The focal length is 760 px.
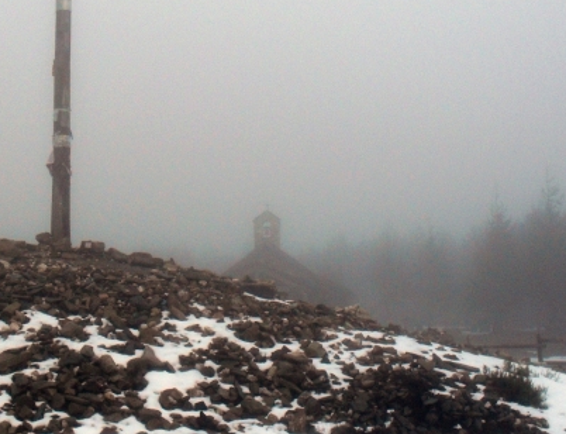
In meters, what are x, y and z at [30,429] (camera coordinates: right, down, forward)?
(-2.84, 2.36, 8.66)

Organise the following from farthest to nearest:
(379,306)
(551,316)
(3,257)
1. (379,306)
2. (551,316)
3. (3,257)

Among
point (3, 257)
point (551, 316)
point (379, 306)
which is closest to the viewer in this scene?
point (3, 257)

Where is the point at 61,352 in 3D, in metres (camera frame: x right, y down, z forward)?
(-2.98, 1.82, 10.29)

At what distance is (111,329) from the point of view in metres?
11.3

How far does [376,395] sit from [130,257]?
681 centimetres

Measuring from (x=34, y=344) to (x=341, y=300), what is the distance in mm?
37678

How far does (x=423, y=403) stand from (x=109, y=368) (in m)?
4.11

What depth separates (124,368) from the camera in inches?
402

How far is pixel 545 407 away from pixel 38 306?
7407mm

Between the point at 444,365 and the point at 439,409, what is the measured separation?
1896mm

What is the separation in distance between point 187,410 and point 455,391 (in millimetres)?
3696

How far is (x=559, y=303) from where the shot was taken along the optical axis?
2187 inches

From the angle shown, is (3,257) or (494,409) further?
(3,257)

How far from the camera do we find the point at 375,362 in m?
11.7

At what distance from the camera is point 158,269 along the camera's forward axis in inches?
599

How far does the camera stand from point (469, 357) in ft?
43.8

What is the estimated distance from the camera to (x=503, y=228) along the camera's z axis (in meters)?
67.0

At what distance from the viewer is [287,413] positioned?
9851mm

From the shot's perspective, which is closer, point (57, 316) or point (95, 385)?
point (95, 385)

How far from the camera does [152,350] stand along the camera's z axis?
10785 mm

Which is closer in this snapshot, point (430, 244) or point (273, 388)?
point (273, 388)

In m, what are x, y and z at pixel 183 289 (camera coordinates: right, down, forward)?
(-1.78, 1.28, 13.74)
